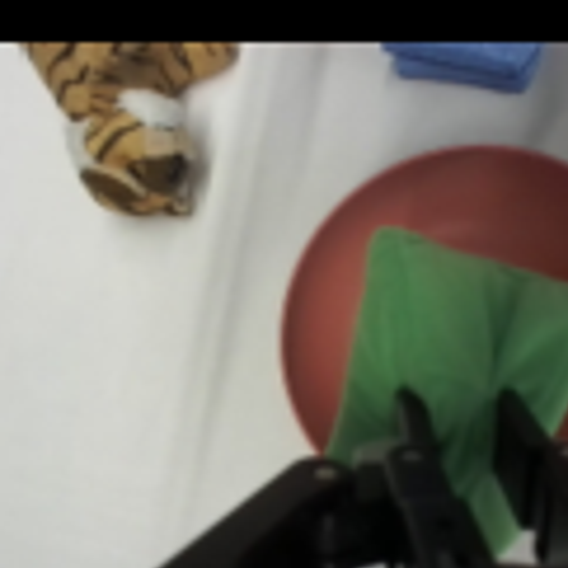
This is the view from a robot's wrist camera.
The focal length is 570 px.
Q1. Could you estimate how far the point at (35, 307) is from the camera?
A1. 36.7 cm

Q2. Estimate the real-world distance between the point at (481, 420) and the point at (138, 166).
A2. 21.4 cm

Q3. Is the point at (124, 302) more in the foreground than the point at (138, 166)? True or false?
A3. False

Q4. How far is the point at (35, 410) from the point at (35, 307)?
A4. 6.4 cm

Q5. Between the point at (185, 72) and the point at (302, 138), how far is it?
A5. 6.9 cm

